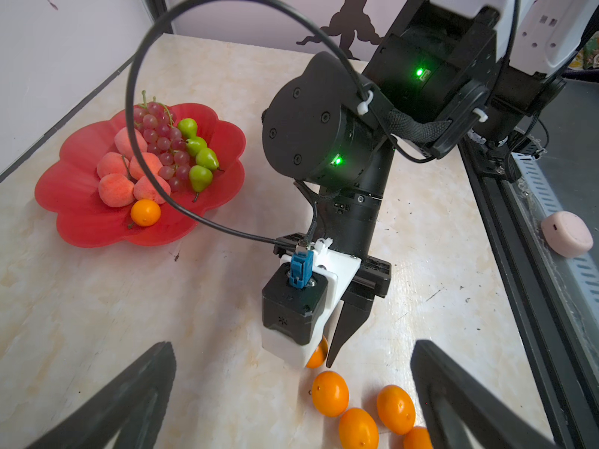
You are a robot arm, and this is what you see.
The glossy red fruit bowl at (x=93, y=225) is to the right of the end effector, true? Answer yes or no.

no

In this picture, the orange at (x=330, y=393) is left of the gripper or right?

right

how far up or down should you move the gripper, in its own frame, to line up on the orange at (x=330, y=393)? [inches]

down 5.7 in

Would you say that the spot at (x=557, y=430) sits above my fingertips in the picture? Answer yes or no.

no

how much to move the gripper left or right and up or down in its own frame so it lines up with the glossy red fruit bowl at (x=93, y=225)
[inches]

left 9.1 in; down 2.3 in

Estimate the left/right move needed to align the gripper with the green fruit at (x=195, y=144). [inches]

left 5.4 in

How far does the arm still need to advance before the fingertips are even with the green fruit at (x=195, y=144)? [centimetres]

31.9 cm

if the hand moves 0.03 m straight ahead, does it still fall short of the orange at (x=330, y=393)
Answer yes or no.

yes

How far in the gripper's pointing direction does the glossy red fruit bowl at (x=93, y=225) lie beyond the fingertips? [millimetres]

202 mm

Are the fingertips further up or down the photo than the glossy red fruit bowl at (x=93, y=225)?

down

